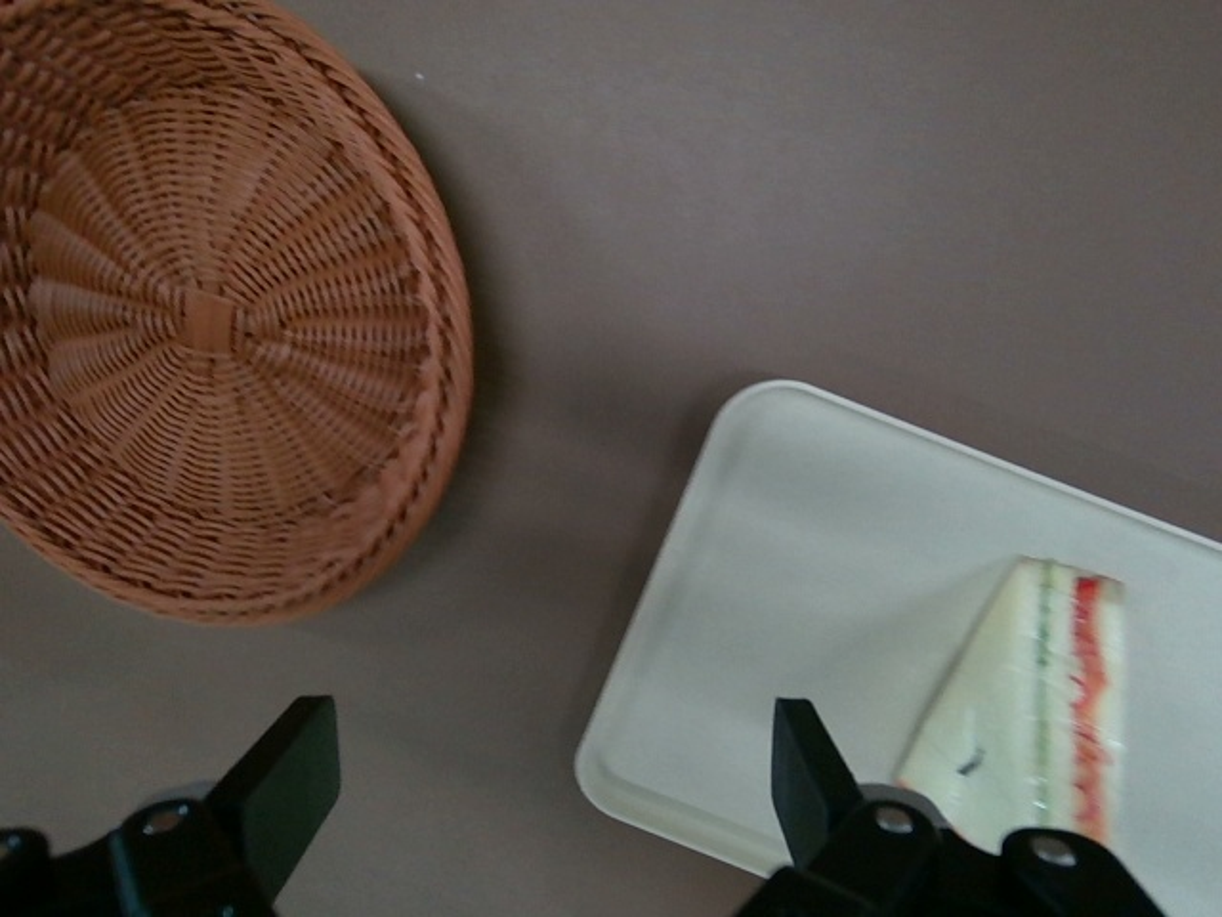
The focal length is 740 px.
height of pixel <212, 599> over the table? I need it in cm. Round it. roughly 5 cm
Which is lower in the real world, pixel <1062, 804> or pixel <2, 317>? pixel <2, 317>
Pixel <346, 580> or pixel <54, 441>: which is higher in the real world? pixel <346, 580>
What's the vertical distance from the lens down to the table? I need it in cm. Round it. roughly 36 cm
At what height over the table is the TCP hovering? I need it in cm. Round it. roughly 22 cm
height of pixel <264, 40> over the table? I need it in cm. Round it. roughly 6 cm
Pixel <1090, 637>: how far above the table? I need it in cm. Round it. roughly 3 cm
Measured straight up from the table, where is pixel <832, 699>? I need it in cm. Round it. roughly 0 cm
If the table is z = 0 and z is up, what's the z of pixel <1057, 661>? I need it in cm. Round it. roughly 4 cm
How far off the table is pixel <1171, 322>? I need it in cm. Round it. roughly 0 cm
